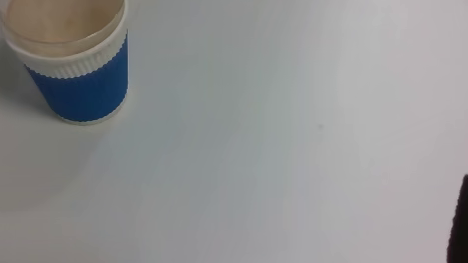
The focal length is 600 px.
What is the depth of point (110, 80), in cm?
36.7
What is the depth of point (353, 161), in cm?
37.9
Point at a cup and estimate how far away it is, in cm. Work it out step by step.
Position in the image: (80, 75)
Endpoints: (4, 38), (126, 38)
Apparent size = 126 - 4 = 122 px
True size ≈ 6.8 cm
Distance from the camera = focal length × true size / apparent size = 600 × 6.8 / 122 = 33.4 cm
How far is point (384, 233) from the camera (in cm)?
35.0
